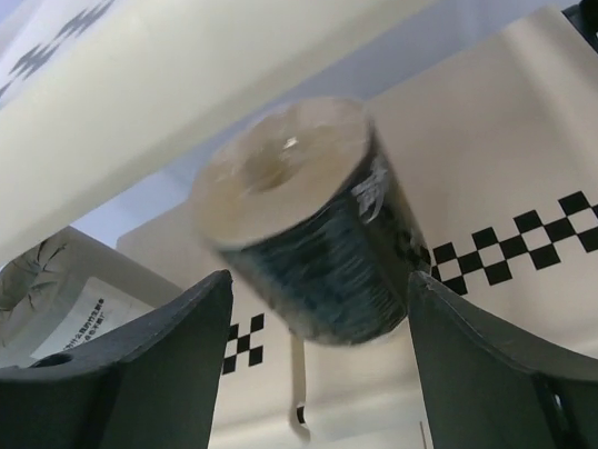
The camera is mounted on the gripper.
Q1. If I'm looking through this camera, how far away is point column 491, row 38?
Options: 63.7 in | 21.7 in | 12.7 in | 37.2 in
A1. 12.7 in

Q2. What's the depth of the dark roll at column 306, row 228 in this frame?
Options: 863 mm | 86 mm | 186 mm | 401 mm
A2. 186 mm

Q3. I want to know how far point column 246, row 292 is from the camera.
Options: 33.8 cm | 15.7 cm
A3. 33.8 cm

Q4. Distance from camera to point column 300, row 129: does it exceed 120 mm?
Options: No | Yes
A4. Yes

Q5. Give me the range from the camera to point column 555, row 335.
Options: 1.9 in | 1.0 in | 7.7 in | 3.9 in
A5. 7.7 in

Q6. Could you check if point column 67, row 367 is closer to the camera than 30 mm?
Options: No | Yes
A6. No

